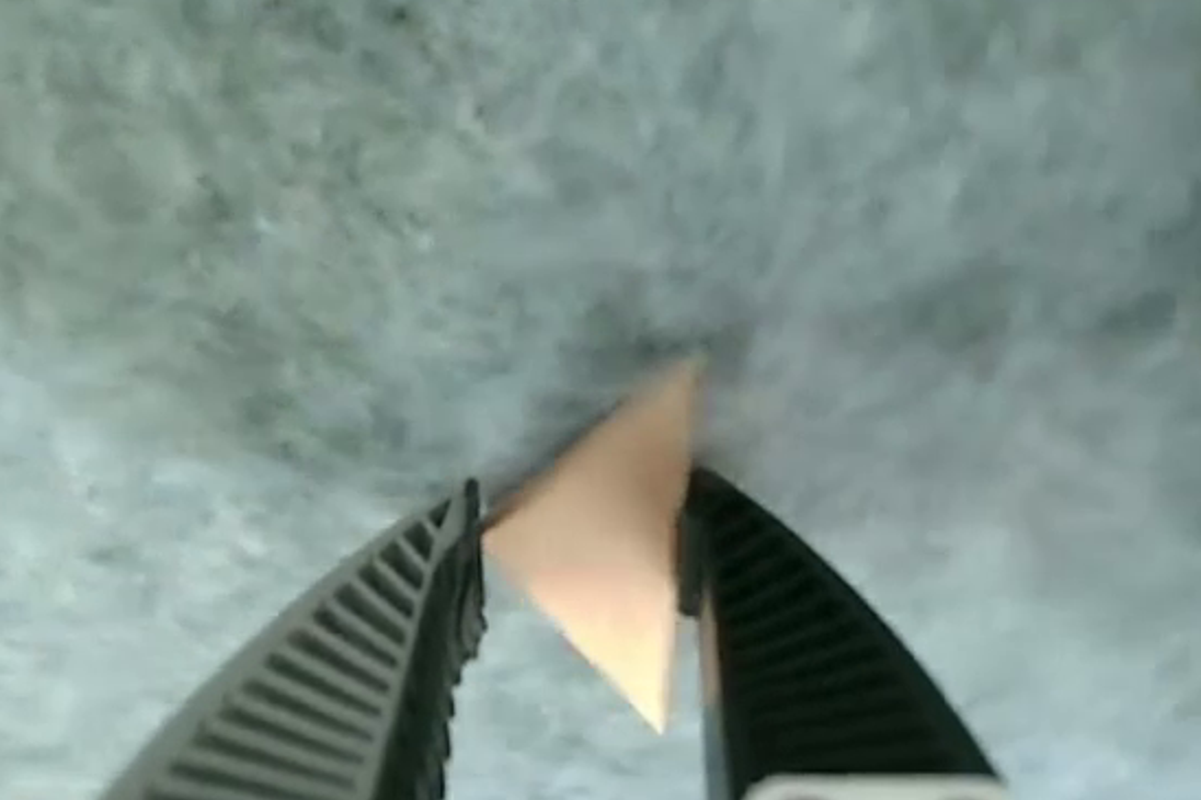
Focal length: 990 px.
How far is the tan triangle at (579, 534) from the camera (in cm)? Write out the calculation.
Physical size ≈ 2.3 cm
Opposite edges: (486, 526), (676, 544)
Size in the image = √((676 − 486)² + (544 − 526)²) = 191 px
Depth = focal length × physical size ÷ size in the image = 990 × 2.3 ÷ 191 = 11.9 cm
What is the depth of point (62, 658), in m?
0.127
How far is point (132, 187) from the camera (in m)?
0.101
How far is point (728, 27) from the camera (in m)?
0.098
